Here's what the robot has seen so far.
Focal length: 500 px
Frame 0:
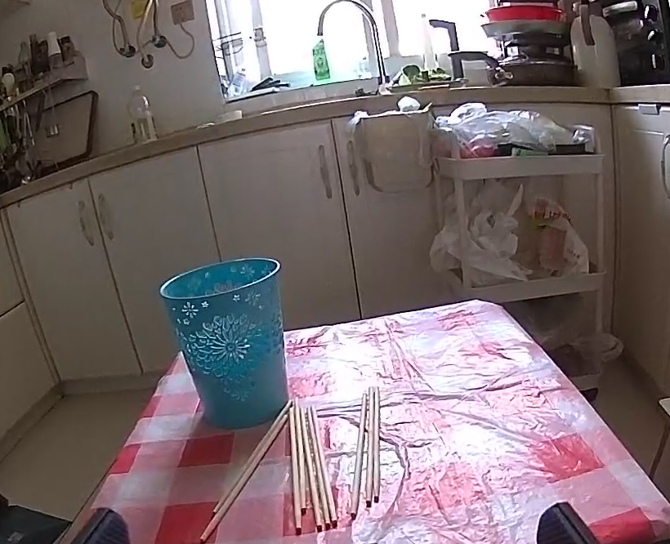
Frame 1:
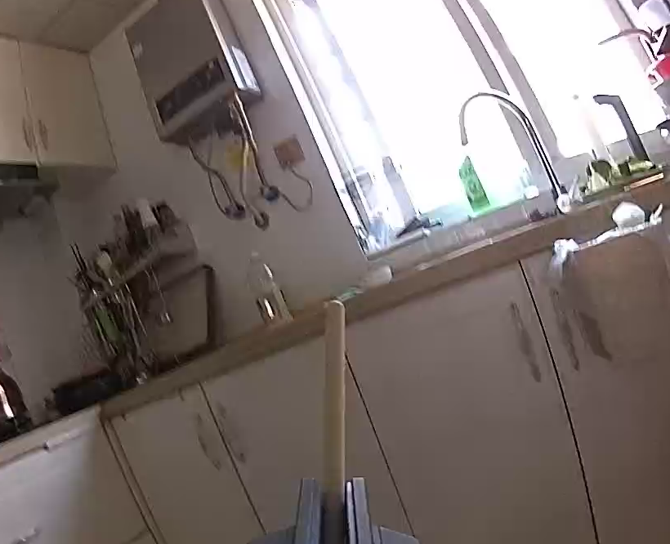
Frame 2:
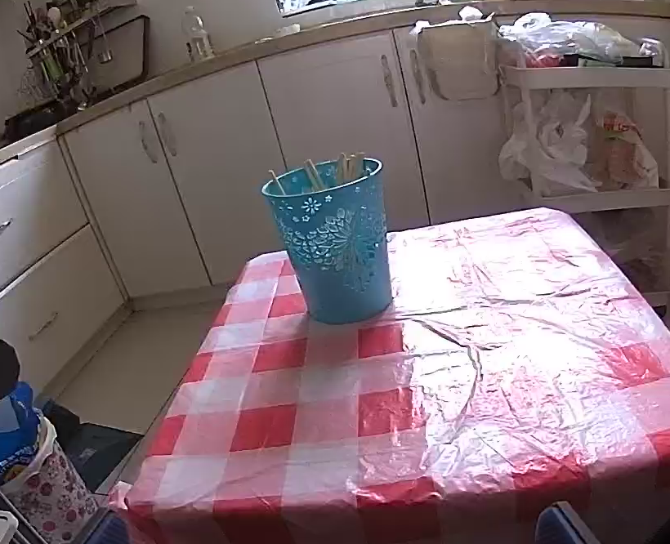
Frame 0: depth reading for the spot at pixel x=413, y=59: 5.9 feet
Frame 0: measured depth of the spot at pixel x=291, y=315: 4.8 feet
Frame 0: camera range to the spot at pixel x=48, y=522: 3.2 feet
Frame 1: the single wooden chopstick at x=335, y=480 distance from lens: 0.4 feet
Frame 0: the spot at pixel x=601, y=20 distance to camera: 3.9 feet
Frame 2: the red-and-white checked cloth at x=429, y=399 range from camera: 1.4 feet
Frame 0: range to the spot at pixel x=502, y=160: 3.3 feet
